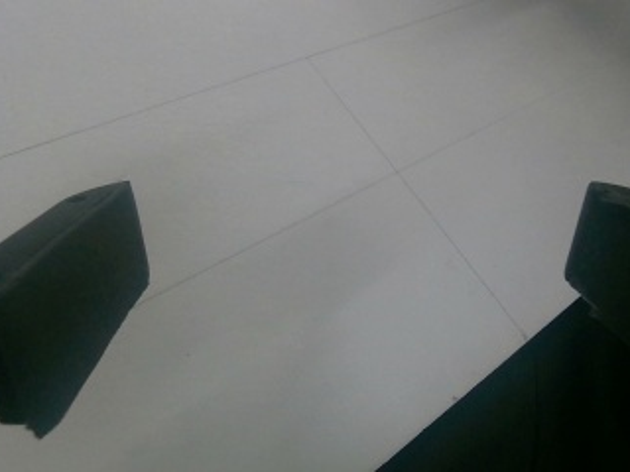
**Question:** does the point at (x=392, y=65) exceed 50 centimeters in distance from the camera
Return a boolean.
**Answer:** False

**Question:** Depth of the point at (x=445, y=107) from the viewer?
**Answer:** It's about 26.3 centimeters away.

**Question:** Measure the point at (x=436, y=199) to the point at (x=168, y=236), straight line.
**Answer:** Approximately 13.9 centimeters.

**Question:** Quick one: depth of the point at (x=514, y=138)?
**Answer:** I'd estimate 26.2 centimeters.

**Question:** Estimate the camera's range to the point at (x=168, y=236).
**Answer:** Approximately 19.7 centimeters.

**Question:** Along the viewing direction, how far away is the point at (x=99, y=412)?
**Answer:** 16.2 centimeters.

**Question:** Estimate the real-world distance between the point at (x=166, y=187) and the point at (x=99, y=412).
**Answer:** Estimated: 10.1 centimeters.

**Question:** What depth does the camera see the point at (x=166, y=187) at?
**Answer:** Roughly 20.7 centimeters from the viewpoint.

